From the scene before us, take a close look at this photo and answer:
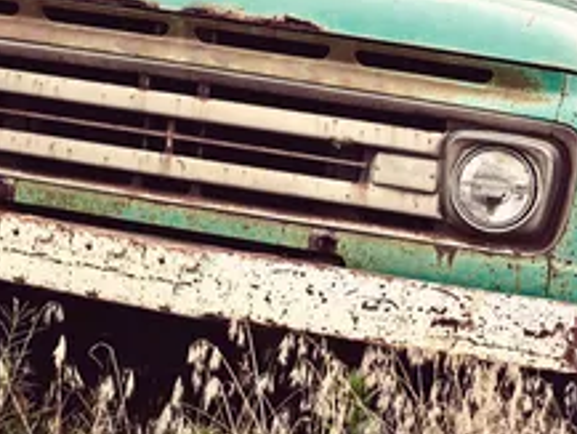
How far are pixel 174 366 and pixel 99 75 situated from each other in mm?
887

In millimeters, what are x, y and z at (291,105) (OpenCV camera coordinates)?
(6, -265, 3859)

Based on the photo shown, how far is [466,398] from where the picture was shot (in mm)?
3904

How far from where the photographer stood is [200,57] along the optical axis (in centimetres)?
380

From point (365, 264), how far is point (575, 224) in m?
0.49

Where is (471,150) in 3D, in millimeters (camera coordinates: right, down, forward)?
(422, -153, 3724)

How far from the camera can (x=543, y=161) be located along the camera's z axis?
370 centimetres

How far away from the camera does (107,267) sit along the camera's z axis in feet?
12.3

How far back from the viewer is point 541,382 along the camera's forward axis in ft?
12.8

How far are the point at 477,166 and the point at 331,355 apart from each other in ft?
1.86

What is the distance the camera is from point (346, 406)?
3.93 meters

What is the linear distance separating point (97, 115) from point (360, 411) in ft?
3.24

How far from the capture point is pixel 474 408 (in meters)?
4.29

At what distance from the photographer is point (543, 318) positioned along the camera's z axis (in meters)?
3.56

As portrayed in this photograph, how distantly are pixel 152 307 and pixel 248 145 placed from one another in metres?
0.45

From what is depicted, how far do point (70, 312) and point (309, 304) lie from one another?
0.91 meters

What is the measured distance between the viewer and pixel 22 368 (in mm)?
4321

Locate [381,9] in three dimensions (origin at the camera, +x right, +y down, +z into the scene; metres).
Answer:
(0.22, -0.48, 3.77)
